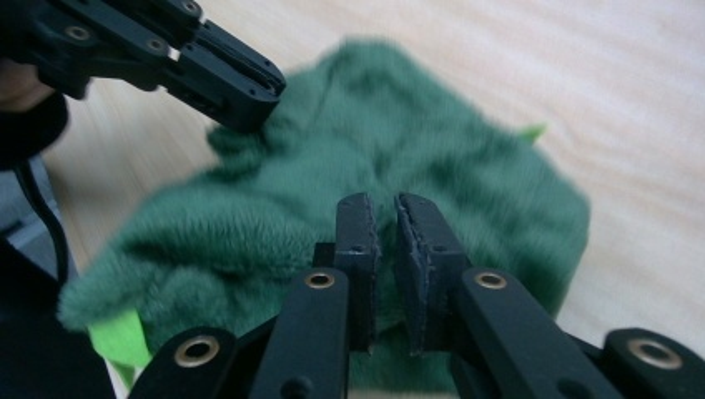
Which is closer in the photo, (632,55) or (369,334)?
(369,334)

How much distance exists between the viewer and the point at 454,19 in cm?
26.2

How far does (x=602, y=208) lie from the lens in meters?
0.16

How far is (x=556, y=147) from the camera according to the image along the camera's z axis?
0.19m

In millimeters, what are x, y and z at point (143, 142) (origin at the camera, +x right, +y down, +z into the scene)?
(-149, -41, 257)

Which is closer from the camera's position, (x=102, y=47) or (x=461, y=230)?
(x=461, y=230)

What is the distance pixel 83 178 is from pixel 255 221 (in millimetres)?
211

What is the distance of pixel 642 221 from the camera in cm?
15.7

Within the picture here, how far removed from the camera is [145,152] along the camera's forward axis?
0.823ft

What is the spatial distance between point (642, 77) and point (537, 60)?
2.16 inches

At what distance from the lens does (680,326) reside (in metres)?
0.13

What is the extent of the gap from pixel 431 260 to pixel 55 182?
28.9 cm

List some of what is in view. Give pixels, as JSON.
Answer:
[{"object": "lime-green tag", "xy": [122, 341]}, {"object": "cloth", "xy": [416, 142]}]

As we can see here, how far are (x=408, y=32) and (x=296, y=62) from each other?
85mm

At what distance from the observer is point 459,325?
0.07 metres

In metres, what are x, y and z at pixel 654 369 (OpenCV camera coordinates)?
(0.041, 0.023, 0.049)

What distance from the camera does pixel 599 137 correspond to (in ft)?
0.60

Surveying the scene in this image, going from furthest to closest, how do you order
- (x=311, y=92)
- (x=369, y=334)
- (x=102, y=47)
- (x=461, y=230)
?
(x=311, y=92)
(x=102, y=47)
(x=461, y=230)
(x=369, y=334)
